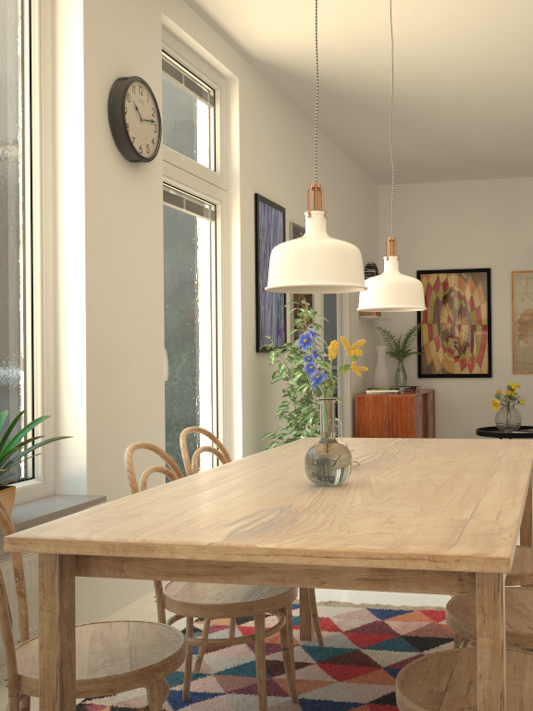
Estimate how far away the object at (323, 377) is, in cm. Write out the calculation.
Edge pixels: (313, 327), (319, 484)
Real size ≈ 38.7 cm
Size in the image = sqrt((319 - 313)^2 + (484 - 327)^2) = 157 px
Focal length ≈ 820 px
Distance = focal length * real size / size in the image = 820 * 38.7 / 157 = 202.1 cm
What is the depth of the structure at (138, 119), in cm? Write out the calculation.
Edge pixels: (131, 76), (140, 161)
Real size ≈ 38.1 cm
Size in the image = sqrt((140 - 131)^2 + (161 - 76)^2) = 85 px
Distance = focal length * real size / size in the image = 820 * 38.1 / 85 = 367.6 cm
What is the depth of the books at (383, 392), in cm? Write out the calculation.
Edge pixels: (365, 391), (400, 391)
Real size ≈ 32.0 cm
Size in the image = 400 - 365 = 35 px
Distance = focal length * real size / size in the image = 820 * 32.0 / 35 = 749.7 cm
